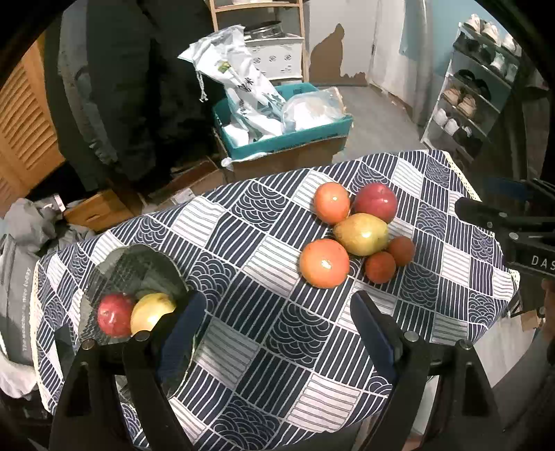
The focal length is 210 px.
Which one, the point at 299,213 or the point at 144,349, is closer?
the point at 144,349

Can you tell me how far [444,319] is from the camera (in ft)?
0.760

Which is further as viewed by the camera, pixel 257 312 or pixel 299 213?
pixel 299 213

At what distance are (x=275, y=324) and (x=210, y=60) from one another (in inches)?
20.53

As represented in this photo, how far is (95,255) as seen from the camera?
302mm

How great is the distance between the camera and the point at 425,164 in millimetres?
382

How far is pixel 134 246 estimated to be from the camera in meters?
0.270

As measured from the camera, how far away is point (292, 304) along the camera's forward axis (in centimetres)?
26.7

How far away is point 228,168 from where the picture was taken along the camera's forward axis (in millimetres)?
498

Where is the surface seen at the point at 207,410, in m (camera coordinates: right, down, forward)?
(-0.089, 0.228, 0.192)

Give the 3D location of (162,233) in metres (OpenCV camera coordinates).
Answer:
(-0.187, 0.000, 0.314)

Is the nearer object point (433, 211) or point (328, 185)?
point (328, 185)

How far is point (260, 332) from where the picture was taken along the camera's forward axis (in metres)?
0.239

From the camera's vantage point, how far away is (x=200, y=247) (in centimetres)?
30.4

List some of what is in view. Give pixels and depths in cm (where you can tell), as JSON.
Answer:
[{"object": "worktop", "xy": [242, 243], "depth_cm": 30.3}, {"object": "red apple", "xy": [115, 315], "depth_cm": 22.1}, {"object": "yellow-green pear", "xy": [360, 233], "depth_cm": 26.4}, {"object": "round yellow fruit", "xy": [152, 312], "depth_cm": 21.3}, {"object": "shallow dark glass dish", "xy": [138, 267]}]

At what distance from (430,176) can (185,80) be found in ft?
2.056

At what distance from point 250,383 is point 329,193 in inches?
10.65

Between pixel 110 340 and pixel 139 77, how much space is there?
1.760 ft
